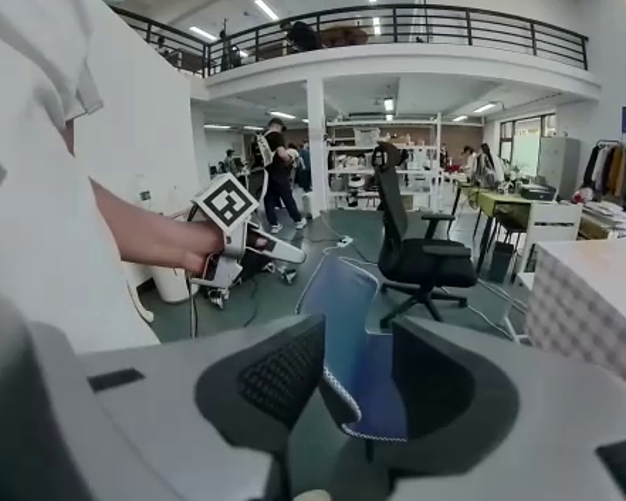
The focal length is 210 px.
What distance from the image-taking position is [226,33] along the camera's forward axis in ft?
11.064

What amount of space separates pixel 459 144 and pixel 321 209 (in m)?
4.456

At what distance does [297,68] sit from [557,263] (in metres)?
4.146

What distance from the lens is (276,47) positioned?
3167 mm

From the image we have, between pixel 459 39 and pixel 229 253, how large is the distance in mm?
4498

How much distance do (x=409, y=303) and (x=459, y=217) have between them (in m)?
2.531

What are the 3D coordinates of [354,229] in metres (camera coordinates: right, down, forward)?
(0.584, -0.300, 3.038)

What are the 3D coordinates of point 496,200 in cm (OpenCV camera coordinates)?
(137.0, -33.9, 122.3)

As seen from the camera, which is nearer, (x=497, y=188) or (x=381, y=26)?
(x=497, y=188)

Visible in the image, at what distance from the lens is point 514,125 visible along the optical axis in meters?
3.630

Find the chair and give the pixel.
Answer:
(337,298)

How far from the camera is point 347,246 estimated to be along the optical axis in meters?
2.554

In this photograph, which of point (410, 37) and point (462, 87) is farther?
point (462, 87)

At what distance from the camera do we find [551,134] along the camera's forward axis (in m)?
2.594

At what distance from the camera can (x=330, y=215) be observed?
372.7cm

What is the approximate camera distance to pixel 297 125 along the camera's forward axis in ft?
18.410

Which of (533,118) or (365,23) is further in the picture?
(533,118)

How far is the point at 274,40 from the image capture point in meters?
3.052
